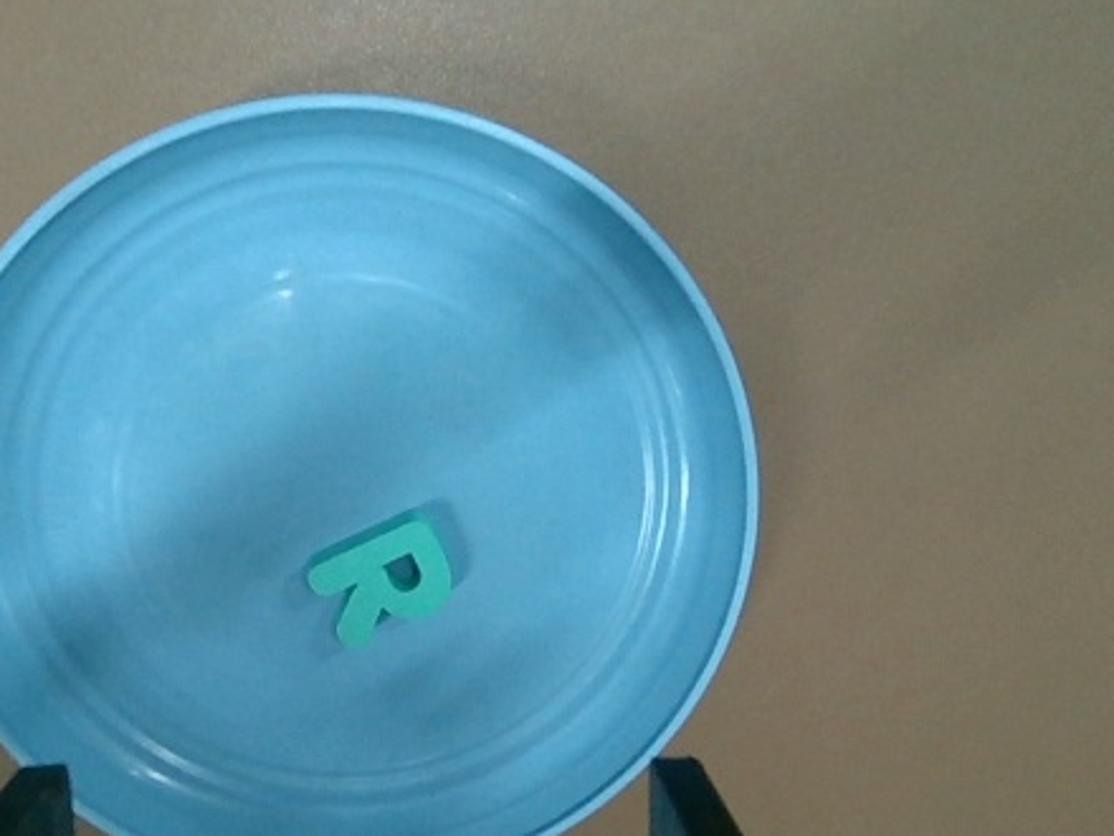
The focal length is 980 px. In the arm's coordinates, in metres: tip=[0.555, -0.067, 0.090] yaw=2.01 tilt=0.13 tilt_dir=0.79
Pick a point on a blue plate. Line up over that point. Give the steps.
Blue plate: at (307, 330)
Going straight down, the gripper lands at: (366, 578)
Error right in the picture: about -0.012 m
Error up in the picture: about 0.061 m
Picture right, in the arm's axes = (cos(yaw), sin(yaw)) = (cos(2.01), sin(2.01)) = (-0.425, 0.905)
Picture up, in the arm's axes = (-sin(yaw), cos(yaw)) = (-0.905, -0.425)
Move = error right * picture right + error up * picture up = -0.012 * (-0.425, 0.905) + 0.061 * (-0.905, -0.425) = (-0.050, -0.037) m
Goal = tip + move = (0.555, -0.067) + (-0.050, -0.037) = (0.505, -0.104) m
Distance to move = sqrt((-0.050)^2 + (-0.037)^2) = 0.062 m
Already lined up (within 0.02 m)? 0.062 >= 0.02, so no
